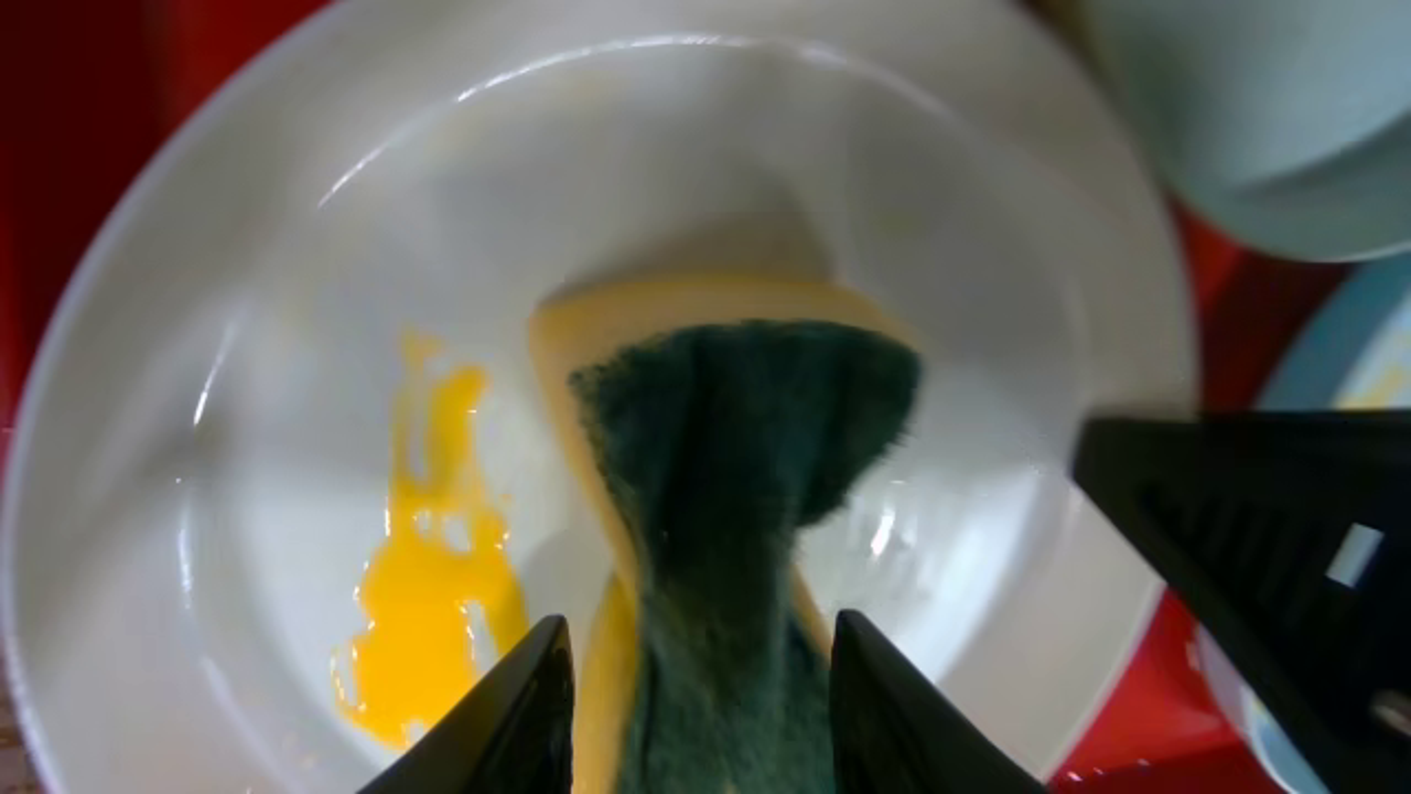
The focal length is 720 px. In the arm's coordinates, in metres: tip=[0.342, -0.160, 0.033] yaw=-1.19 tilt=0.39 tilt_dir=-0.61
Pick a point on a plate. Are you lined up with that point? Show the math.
Plate: at (457, 155)
Where the gripper would land: (689, 630)
Offset right in the picture ≈ -0.026 m
Offset up in the picture ≈ 0.064 m
Picture right, in the arm's axes = (cos(yaw), sin(yaw)) = (cos(-1.19), sin(-1.19)) = (0.372, -0.928)
Picture up, in the arm's axes = (-sin(yaw), cos(yaw)) = (0.928, 0.372)
Move = offset right · picture right + offset up · picture up = -0.026 · (0.372, -0.928) + 0.064 · (0.928, 0.372) = (0.050, 0.048) m
New position = tip + move = (0.342, -0.160) + (0.050, 0.048) = (0.392, -0.112) m
Distance to move = √(0.050² + 0.048²) = 0.069 m
Lined up (within 0.02 m)? 0.069 ≥ 0.02, so no
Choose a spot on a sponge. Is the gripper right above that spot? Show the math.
Sponge: at (728, 382)
Where the gripper would land: (689, 630)
Offset right in the picture ≈ 0.005 m
Offset up in the picture ≈ 0.035 m
Picture right, in the arm's axes = (cos(yaw), sin(yaw)) = (cos(-1.19), sin(-1.19)) = (0.372, -0.928)
Picture up, in the arm's axes = (-sin(yaw), cos(yaw)) = (0.928, 0.372)
Move = offset right · picture right + offset up · picture up = 0.005 · (0.372, -0.928) + 0.035 · (0.928, 0.372) = (0.034, 0.008) m
New position = tip + move = (0.342, -0.160) + (0.034, 0.008) = (0.376, -0.152) m
Distance to move = √(0.034² + 0.008²) = 0.035 m
Lined up (within 0.02 m)? 0.035 ≥ 0.02, so no
